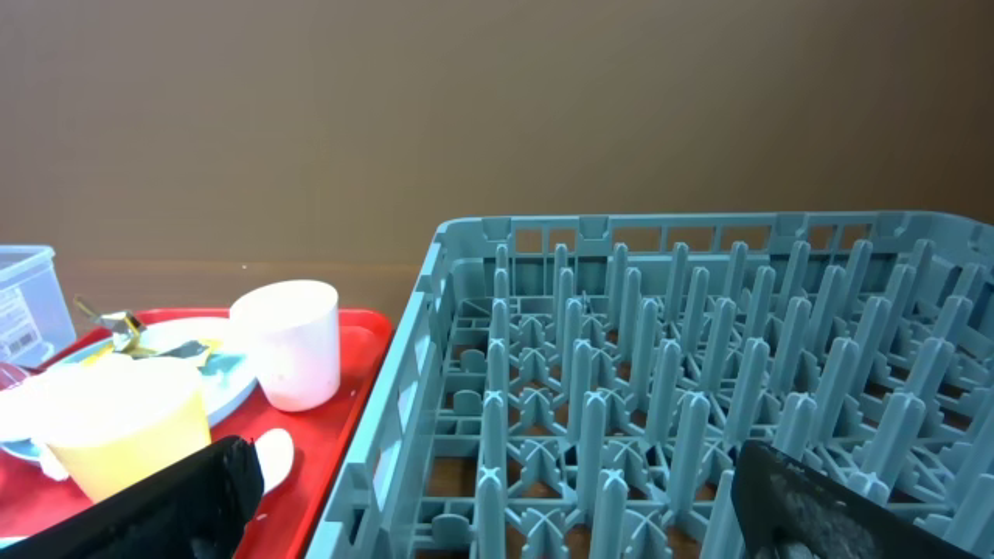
| the cup at <284, 315> fingertip range | 315 millimetres. |
